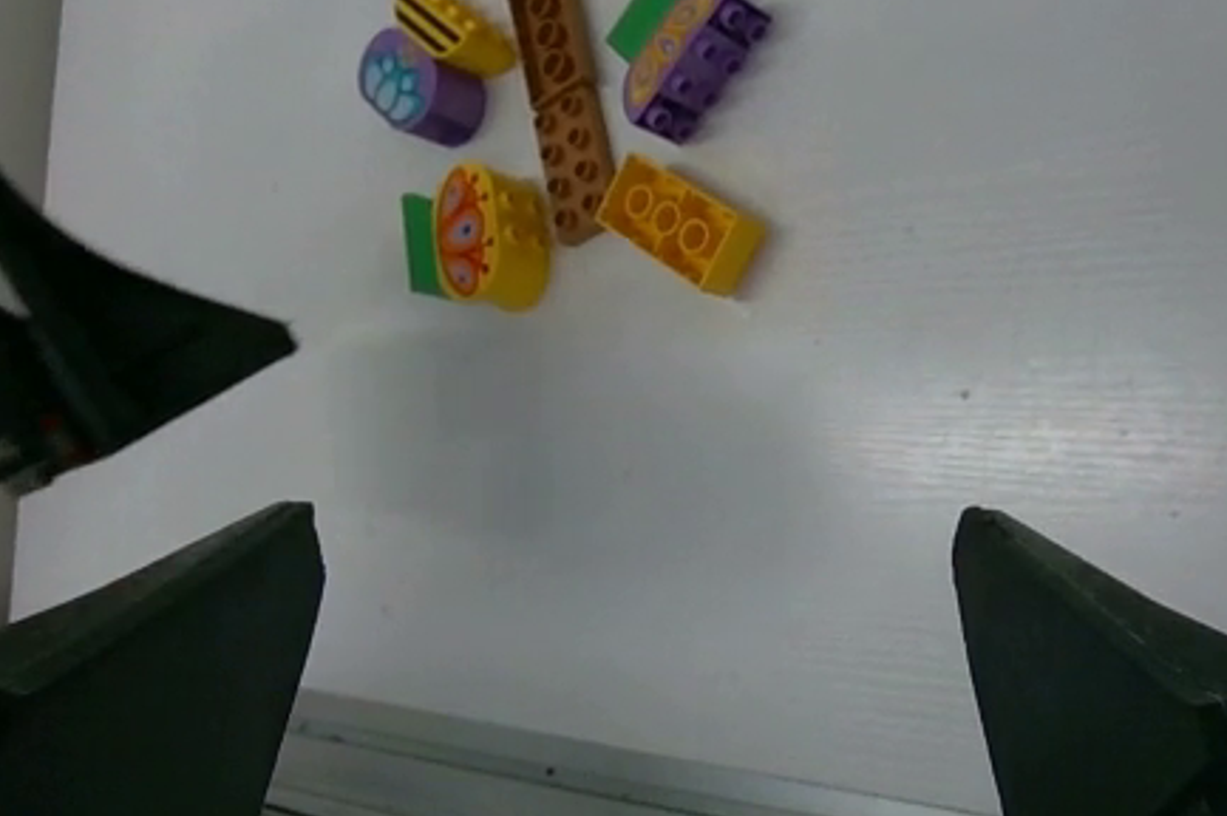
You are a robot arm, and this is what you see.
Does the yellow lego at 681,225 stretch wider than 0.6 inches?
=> yep
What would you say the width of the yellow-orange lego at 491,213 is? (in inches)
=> about 1.9 inches
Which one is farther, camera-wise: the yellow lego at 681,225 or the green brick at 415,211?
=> the green brick
